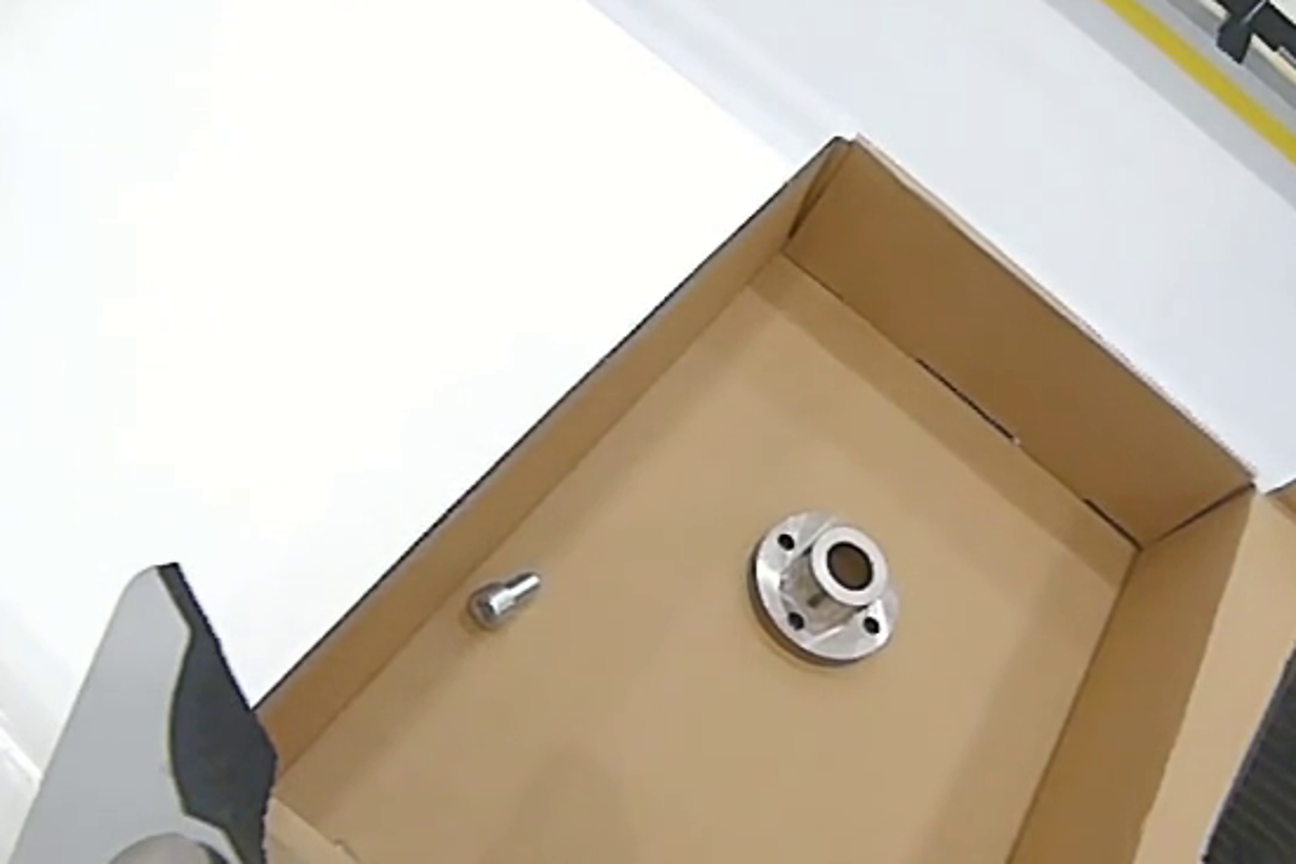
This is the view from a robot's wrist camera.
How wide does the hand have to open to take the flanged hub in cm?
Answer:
about 4.7 cm
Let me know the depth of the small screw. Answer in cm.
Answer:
about 33.4 cm
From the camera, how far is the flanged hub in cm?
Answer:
about 37.6 cm
